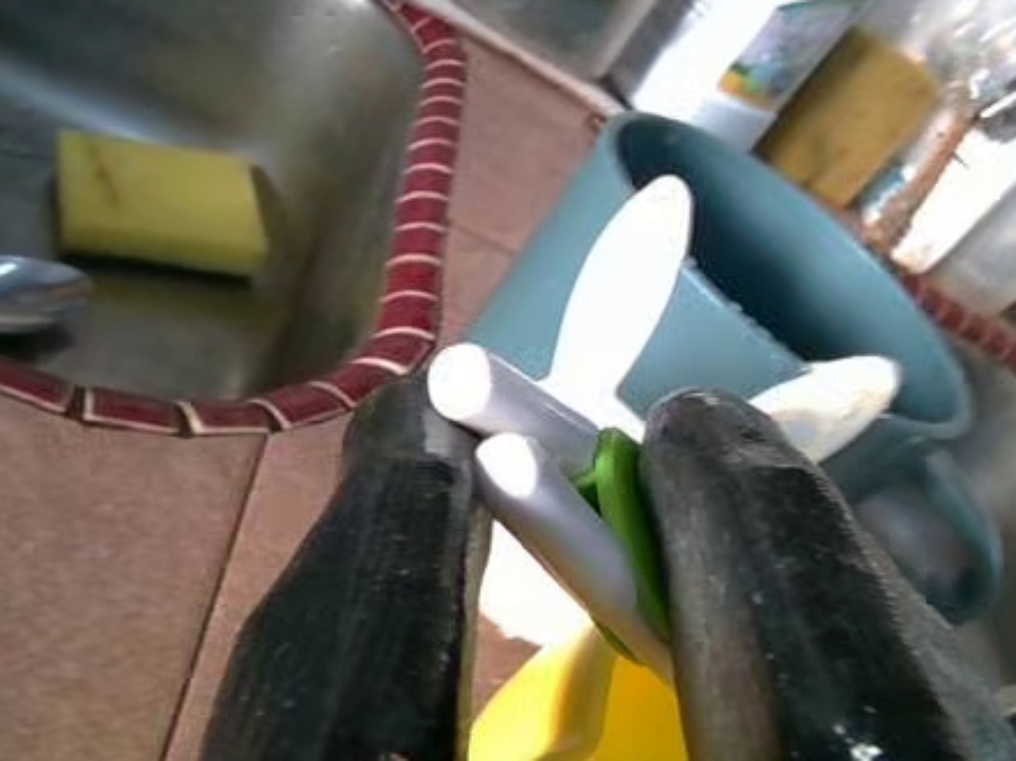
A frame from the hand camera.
the teal mug camera depth (cm): 22
the yellow sponge grasp width (cm): 10
